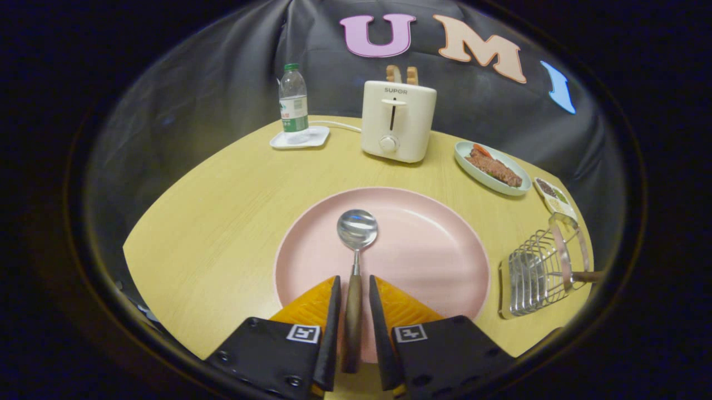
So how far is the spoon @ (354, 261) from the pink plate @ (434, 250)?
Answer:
From the spoon @ (354, 261) to the pink plate @ (434, 250) it is 9 cm.
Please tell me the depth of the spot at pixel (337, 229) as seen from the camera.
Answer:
The range from the camera to the spot at pixel (337, 229) is 20 cm.
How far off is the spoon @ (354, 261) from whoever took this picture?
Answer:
Measured from the camera, the spoon @ (354, 261) is 17 cm away.
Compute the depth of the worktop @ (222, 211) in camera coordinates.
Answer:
The image puts the worktop @ (222, 211) at a depth of 23 cm.
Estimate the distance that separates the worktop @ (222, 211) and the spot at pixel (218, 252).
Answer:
In the real scene, the worktop @ (222, 211) and the spot at pixel (218, 252) are separated by 9 cm, point to point.
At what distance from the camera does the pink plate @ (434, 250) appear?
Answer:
The image puts the pink plate @ (434, 250) at a depth of 19 cm.
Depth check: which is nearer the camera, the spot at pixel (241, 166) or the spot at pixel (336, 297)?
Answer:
The spot at pixel (241, 166) and the spot at pixel (336, 297) differ in depth, and the closer of them is the spot at pixel (336, 297).
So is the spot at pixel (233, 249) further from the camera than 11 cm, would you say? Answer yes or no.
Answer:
yes
